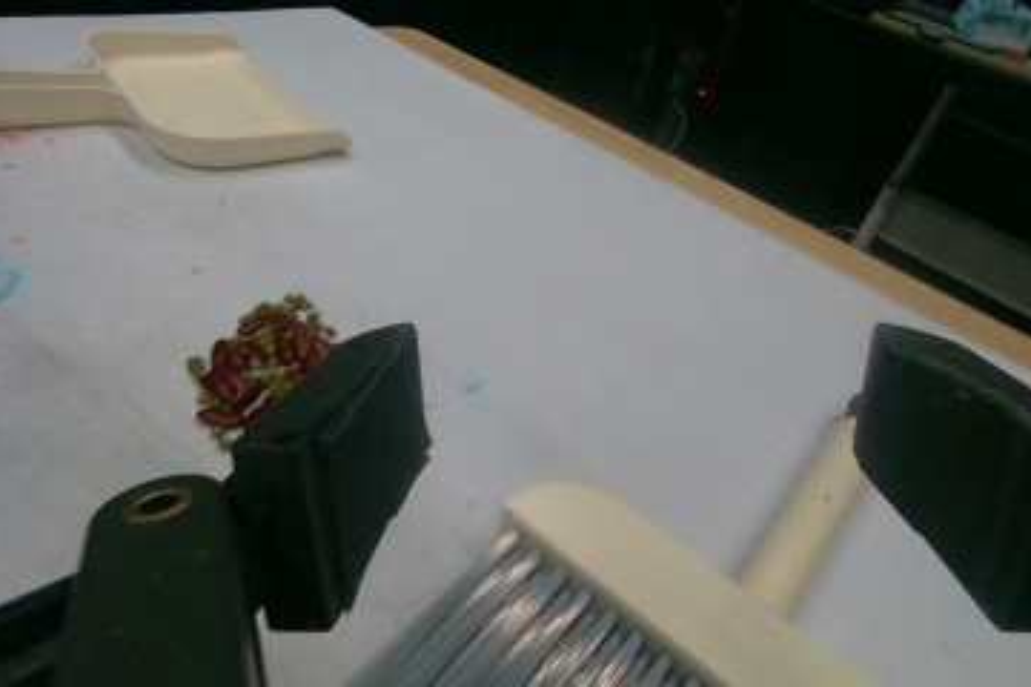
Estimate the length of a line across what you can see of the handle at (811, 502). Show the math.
Actual span ≈ 2.0 cm
Edge pixels: (795, 493), (839, 519)
Span in the image = √((839 − 795)² + (519 − 493)²) = 51 px
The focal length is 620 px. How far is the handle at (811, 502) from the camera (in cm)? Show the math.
Depth = focal length × actual span ÷ span in the image = 620 × 2.0 ÷ 51 = 24.3 cm
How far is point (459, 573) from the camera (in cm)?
19.9
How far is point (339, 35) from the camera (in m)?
0.557
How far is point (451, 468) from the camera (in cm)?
22.9
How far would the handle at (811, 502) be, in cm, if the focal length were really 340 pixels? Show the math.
Depth = focal length × actual span ÷ span in the image = 340 × 2.0 ÷ 51 = 13.3 cm
